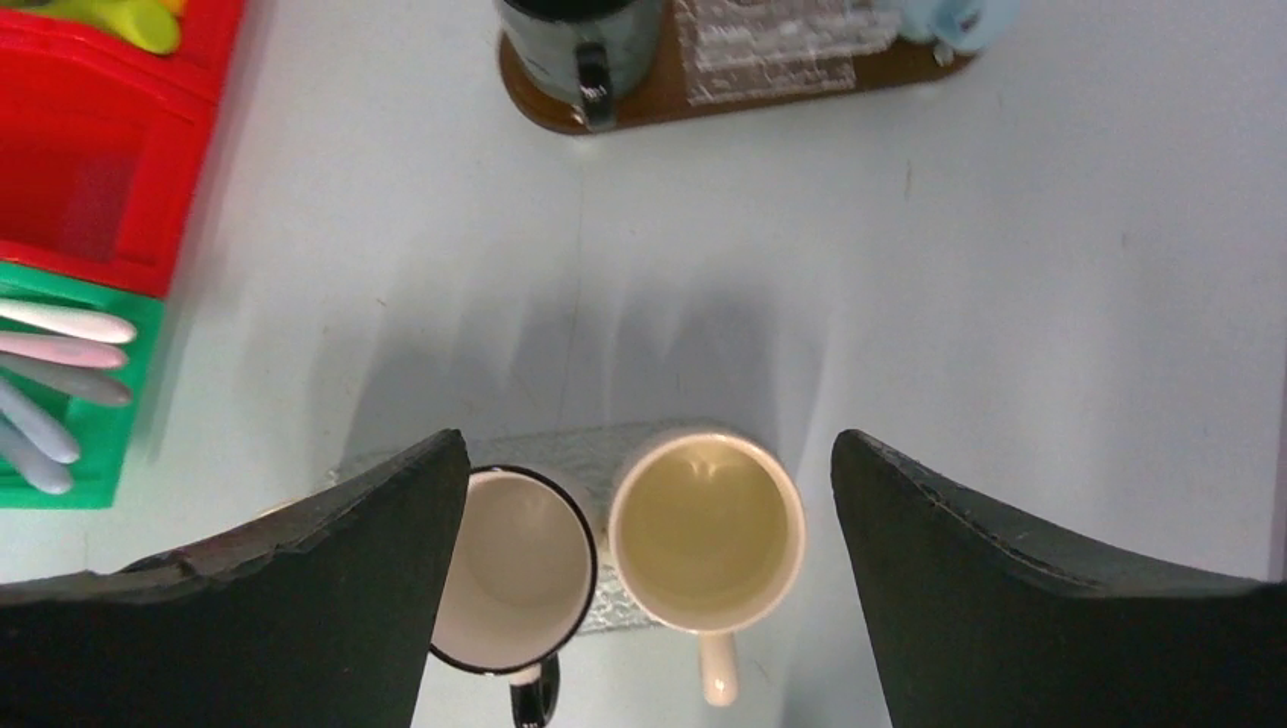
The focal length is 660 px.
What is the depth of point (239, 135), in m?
0.412
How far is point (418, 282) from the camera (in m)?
0.399
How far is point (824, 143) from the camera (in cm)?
40.7
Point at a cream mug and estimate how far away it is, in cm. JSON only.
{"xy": [708, 511], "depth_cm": 37.0}
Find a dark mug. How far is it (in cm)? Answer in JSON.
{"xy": [583, 41], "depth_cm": 30.9}
